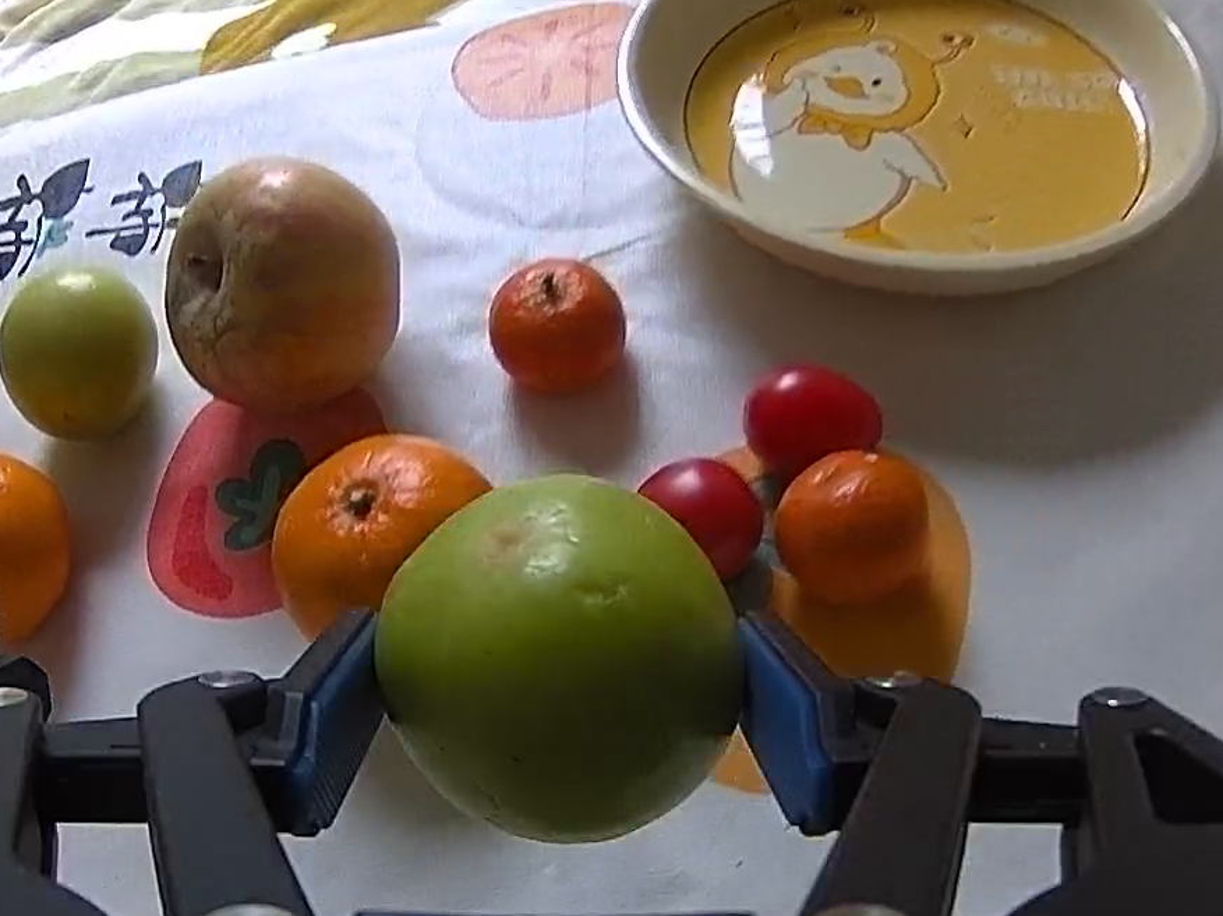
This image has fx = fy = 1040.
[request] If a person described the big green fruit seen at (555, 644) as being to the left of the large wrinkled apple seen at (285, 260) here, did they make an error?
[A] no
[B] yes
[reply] B
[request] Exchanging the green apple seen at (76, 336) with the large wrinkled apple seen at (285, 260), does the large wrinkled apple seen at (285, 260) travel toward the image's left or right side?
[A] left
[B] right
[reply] A
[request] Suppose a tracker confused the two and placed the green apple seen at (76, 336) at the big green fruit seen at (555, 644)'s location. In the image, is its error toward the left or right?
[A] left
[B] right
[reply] B
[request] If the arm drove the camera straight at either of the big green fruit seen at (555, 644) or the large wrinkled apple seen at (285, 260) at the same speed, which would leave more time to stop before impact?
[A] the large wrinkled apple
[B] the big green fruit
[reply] A
